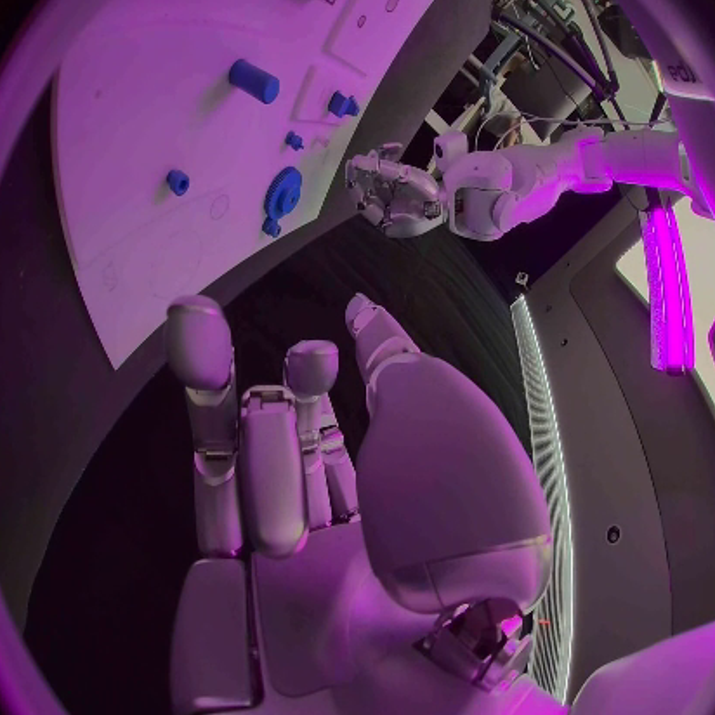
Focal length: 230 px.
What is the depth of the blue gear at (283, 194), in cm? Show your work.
Real size ≈ 7.4 cm
Edge pixels: (265, 231), (296, 170)
Size in pixels = sqrt((296 - 265)^2 + (231 - 170)^2) = 68 px
Depth = focal length * real size / size in pixels = 230 * 7.4 / 68 = 25.0 cm
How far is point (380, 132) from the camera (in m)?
0.367
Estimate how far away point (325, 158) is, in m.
0.283
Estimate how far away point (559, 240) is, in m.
1.961
